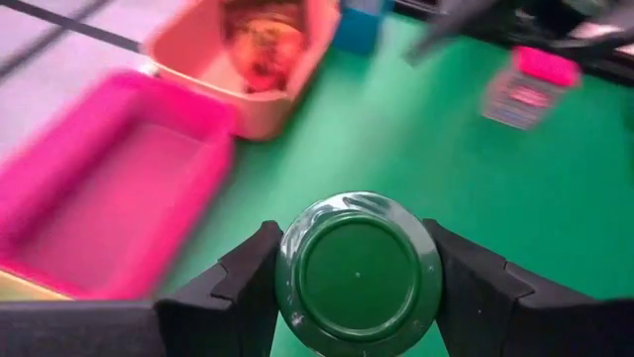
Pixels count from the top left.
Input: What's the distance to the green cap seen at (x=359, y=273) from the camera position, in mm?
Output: 79 mm
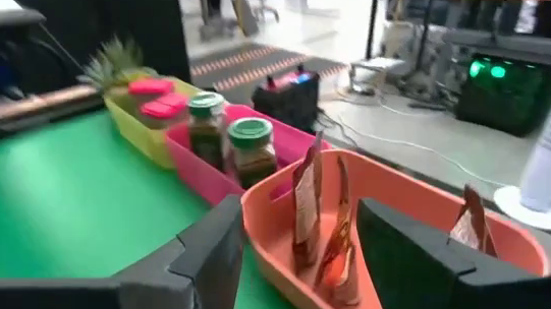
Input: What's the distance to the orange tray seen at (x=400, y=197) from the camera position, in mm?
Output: 317 mm
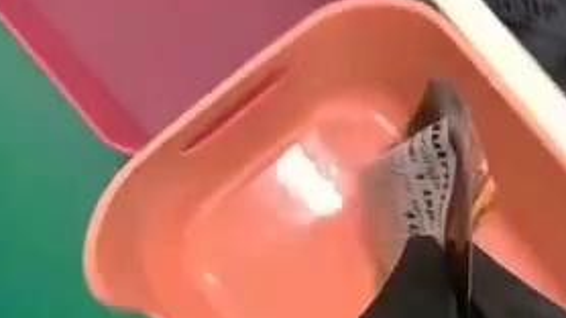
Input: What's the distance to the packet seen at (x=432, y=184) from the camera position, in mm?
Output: 114 mm
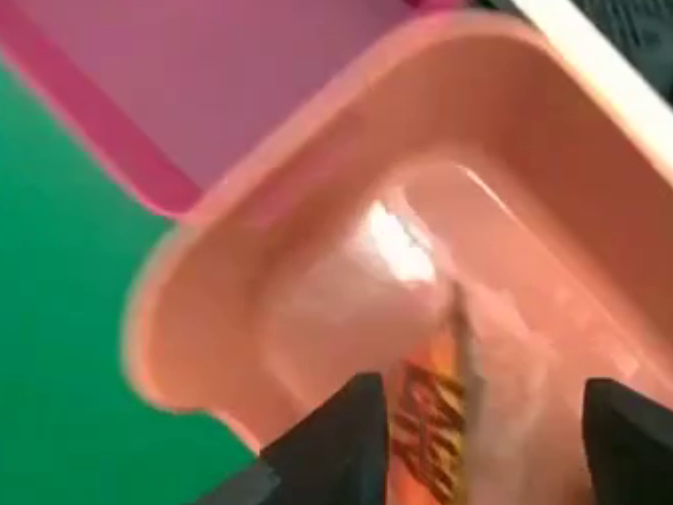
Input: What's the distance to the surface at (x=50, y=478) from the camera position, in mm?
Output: 255 mm
